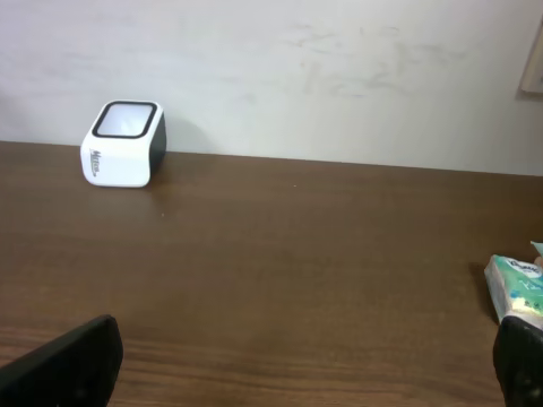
viewer distance to pixel (295, 216) (meters): 0.480
more remote of pixel (62, 143) and pixel (147, 262): pixel (62, 143)
pixel (498, 33) depth value (meters): 0.502
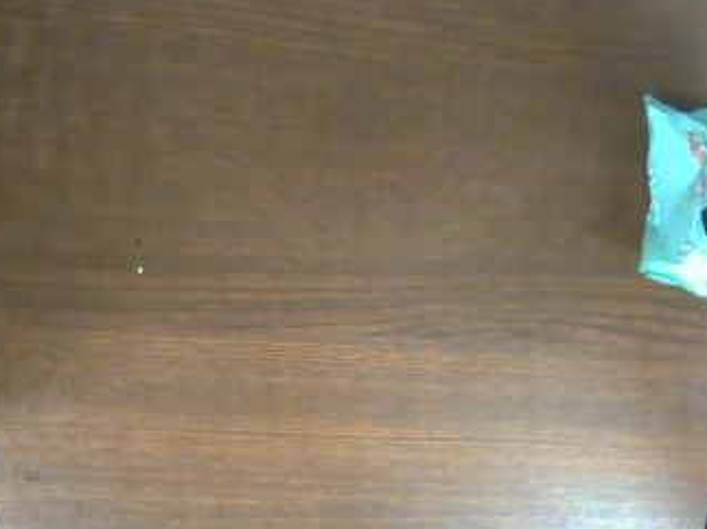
viewer distance to pixel (335, 457) (meters): 0.422
pixel (515, 444) depth value (meters): 0.436
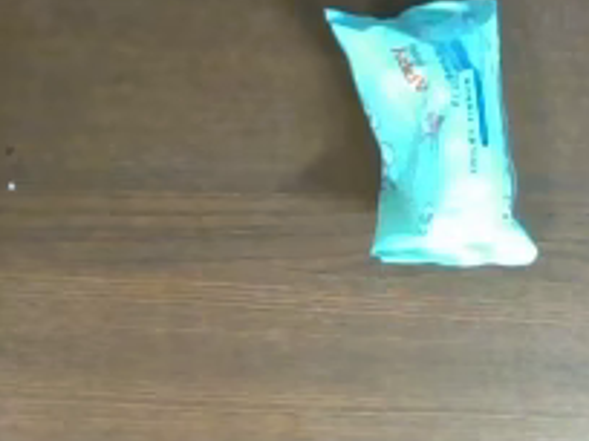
viewer distance to pixel (382, 206) (meters): 0.409
pixel (379, 211) depth value (meters): 0.435
